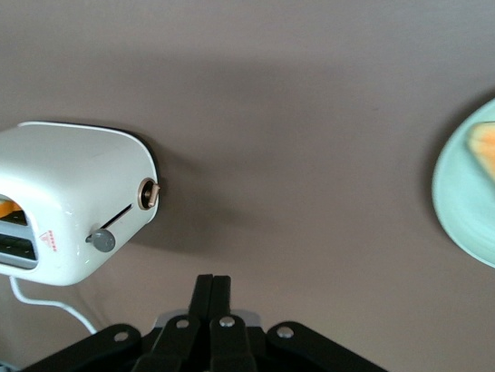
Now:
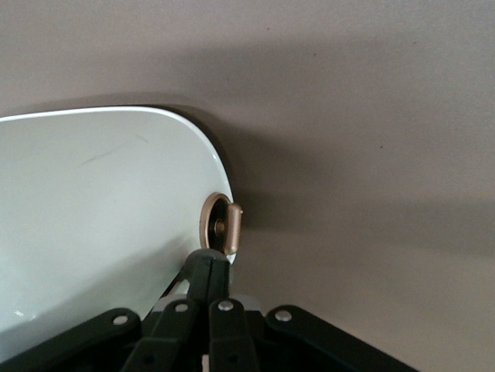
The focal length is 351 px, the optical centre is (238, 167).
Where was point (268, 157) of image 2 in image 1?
[178, 164]
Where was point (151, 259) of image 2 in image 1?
[115, 200]
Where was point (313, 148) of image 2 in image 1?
[198, 163]
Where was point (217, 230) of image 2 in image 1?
[146, 195]
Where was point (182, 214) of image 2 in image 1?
[130, 185]
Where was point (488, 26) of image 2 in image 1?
[266, 124]
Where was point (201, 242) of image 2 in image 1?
[137, 200]
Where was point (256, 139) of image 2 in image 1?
[172, 154]
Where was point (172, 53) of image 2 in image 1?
[136, 107]
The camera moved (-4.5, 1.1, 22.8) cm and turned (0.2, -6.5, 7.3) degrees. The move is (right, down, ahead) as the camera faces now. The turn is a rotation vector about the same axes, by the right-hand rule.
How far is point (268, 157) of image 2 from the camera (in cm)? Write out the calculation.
Match in image 1: (178, 164)
Lens distortion: small
Corrected for the turn = (178, 164) rotated by (-0.2, 6.5, -7.3) degrees = (218, 170)
Parallax in x = 218 − 268 = -50 px
Pixels from centre = 218 − 238 = -20 px
Depth = (focal length × move right − pixels from centre × move ahead) / parallax = (351 × (-4.5) − (-20) × 22.8) / (-50) = (-1579.5 − (-456)) / (-50) = -1123.5 / (-50) = 22.5 cm
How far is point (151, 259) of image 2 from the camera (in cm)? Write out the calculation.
Match in image 1: (115, 200)
Lens distortion: small
Corrected for the turn = (115, 200) rotated by (-0.2, 6.5, -7.3) degrees = (163, 213)
Parallax in y = 213 − 259 = -46 px
Pixels from centre = 213 − 167 = 46 px
Depth = (focal length × move down − pixels from centre × move ahead) / parallax = (351 × 1.1 − 46 × 22.8) / (-46) = (386.1 − 1048.8) / (-46) = -662.7 / (-46) = 14.4 cm
